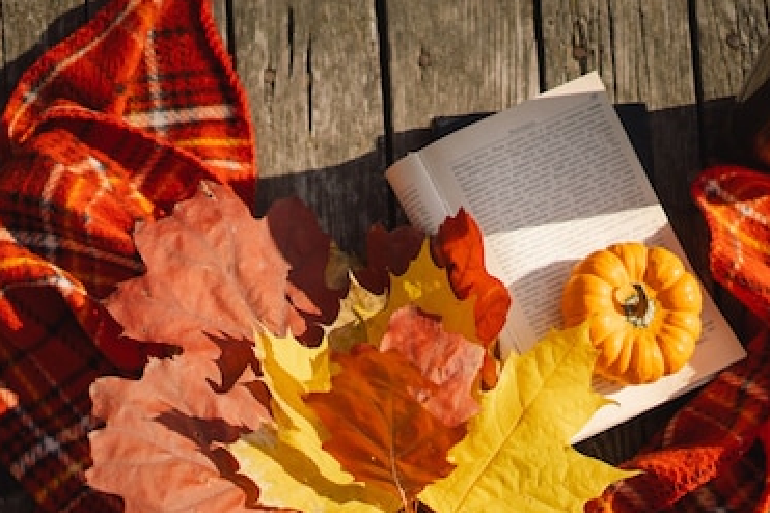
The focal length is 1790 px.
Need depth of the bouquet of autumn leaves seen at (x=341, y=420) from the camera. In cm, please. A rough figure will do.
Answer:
97 centimeters
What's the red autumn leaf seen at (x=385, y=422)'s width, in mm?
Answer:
84 millimeters
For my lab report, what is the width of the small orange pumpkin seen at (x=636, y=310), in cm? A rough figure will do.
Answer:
9 centimeters
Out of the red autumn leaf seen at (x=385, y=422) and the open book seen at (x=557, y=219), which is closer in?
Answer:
the red autumn leaf
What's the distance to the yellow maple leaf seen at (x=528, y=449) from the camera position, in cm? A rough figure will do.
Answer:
99 centimeters
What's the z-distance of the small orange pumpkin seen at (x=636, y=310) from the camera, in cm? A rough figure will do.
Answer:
110 centimeters
